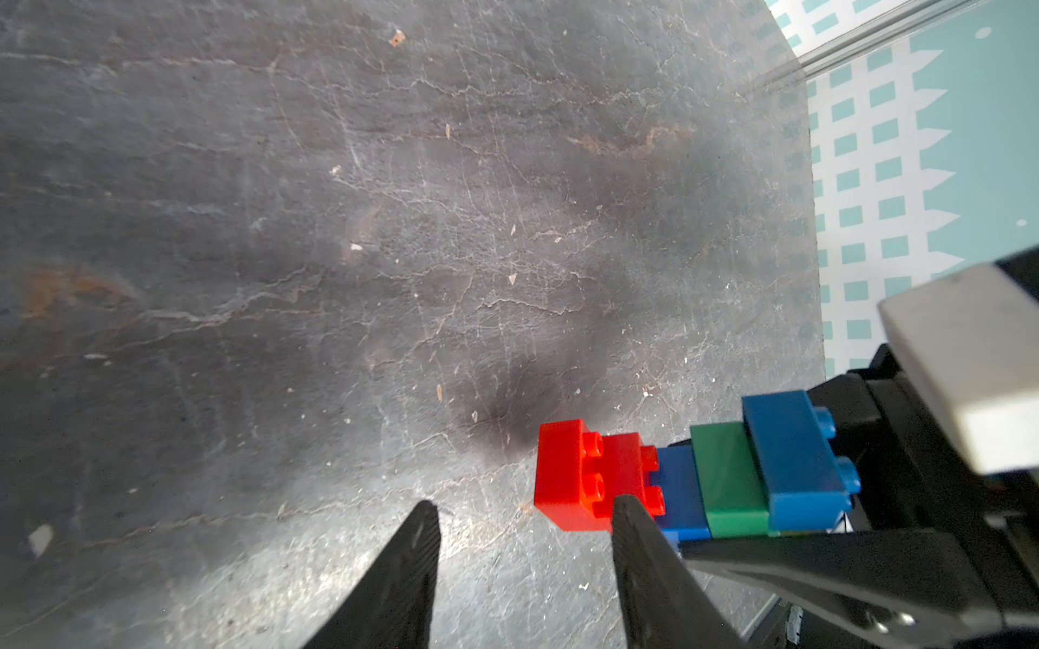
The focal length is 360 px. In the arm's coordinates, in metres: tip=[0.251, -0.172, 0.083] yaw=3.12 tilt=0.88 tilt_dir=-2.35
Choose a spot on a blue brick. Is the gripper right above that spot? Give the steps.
Blue brick: at (683, 521)
Where the gripper would land: (410, 464)
Offset right in the image ≈ 0.078 m
Offset up in the image ≈ -0.018 m
Image right, in the arm's axes = (cos(yaw), sin(yaw)) = (cos(3.12), sin(3.12)) = (-1.000, 0.022)
Image up, in the arm's axes = (-sin(yaw), cos(yaw)) = (-0.022, -1.000)
Move = offset right · image right + offset up · image up = 0.078 · (-1.000, 0.022) + (-0.018) · (-0.022, -1.000) = (-0.078, 0.020) m
Goal = tip + move = (0.251, -0.172) + (-0.078, 0.020) = (0.173, -0.152) m
Length of the move = √((-0.078)² + 0.020²) = 0.081 m
Lined up (within 0.02 m)? 0.081 ≥ 0.02, so no
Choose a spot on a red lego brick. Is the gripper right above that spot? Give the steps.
Red lego brick: at (593, 467)
Where the gripper would land: (410, 464)
Offset right in the image ≈ 0.055 m
Offset up in the image ≈ 0.000 m
Image right, in the arm's axes = (cos(yaw), sin(yaw)) = (cos(3.12), sin(3.12)) = (-1.000, 0.022)
Image up, in the arm's axes = (-sin(yaw), cos(yaw)) = (-0.022, -1.000)
Move = offset right · image right + offset up · image up = 0.055 · (-1.000, 0.022) + 0.000 · (-0.022, -1.000) = (-0.055, 0.001) m
Goal = tip + move = (0.251, -0.172) + (-0.055, 0.001) = (0.196, -0.171) m
Length of the move = √((-0.055)² + 0.001²) = 0.055 m
Lined up (within 0.02 m)? 0.055 ≥ 0.02, so no
